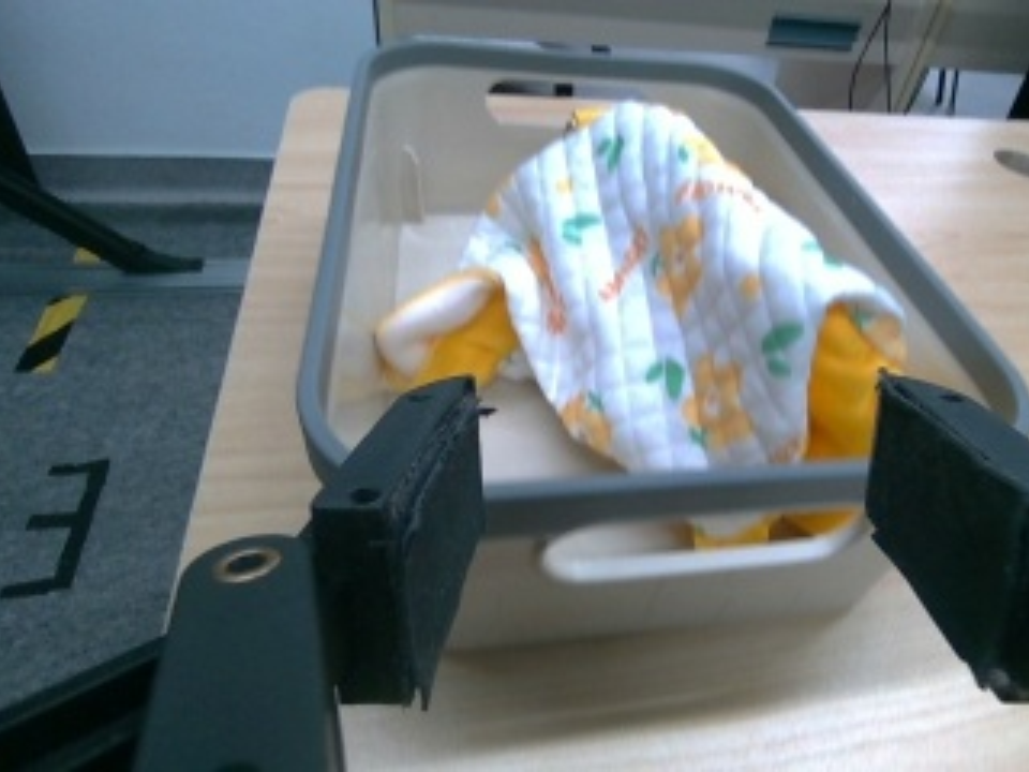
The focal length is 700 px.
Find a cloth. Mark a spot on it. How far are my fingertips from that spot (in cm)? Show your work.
Where the fingertips would meet: pixel (668, 426), depth ≈ 11.2 cm
Cloth: pixel (705, 339), depth ≈ 21.3 cm
Forward = object depth - fingertip depth = 21.3 - 11.2 = 10.1 cm
Right of the fingertips ≈ 2.1 cm
Down from the fingertips ≈ -2.1 cm
Straight-line distance = sqrt(forward^2 + right^2 + down^2) = sqrt(10.1^2 + 2.1^2 + (-2.1)^2) = 10.5 cm
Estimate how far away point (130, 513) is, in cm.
89.9
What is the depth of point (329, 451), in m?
0.144
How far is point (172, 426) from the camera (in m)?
1.002
